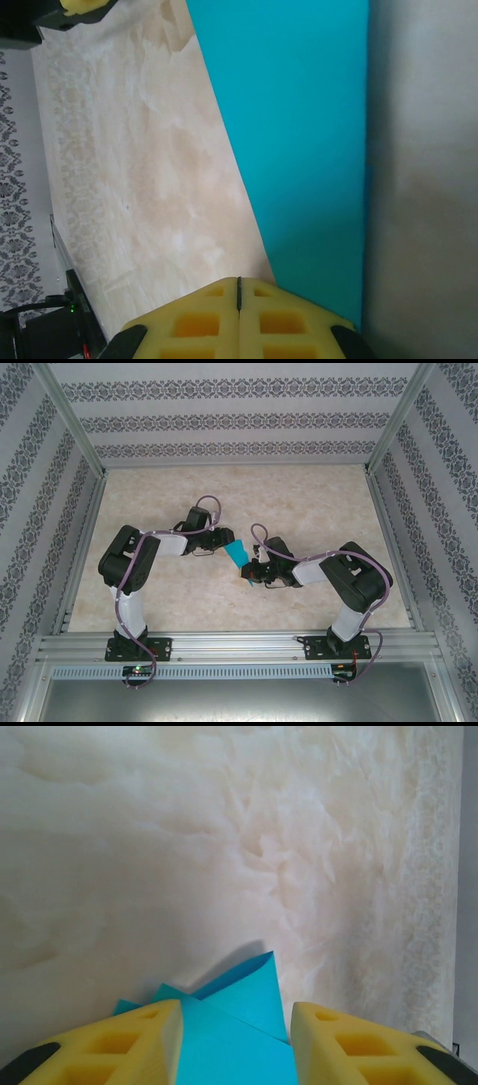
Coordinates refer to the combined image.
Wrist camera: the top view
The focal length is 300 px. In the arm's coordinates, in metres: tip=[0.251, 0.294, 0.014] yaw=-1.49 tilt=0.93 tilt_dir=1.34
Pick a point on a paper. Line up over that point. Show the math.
Paper: pixel (299, 134)
Where the gripper would land: (255, 287)
Offset right in the image ≈ 0.018 m
Offset up in the image ≈ 0.050 m
Image right, in the arm's axes = (cos(yaw), sin(yaw)) = (cos(-1.49), sin(-1.49)) = (0.081, -0.997)
Image up, in the arm's axes = (-sin(yaw), cos(yaw)) = (0.997, 0.081)
Move = offset right * image right + offset up * image up = 0.018 * (0.081, -0.997) + 0.050 * (0.997, 0.081) = (0.051, -0.014) m
Goal = tip + move = (0.251, 0.294) + (0.051, -0.014) = (0.302, 0.280) m
Distance to move = sqrt(0.051^2 + (-0.014)^2) = 0.053 m
Already lined up (within 0.02 m)? 0.053 >= 0.02, so no
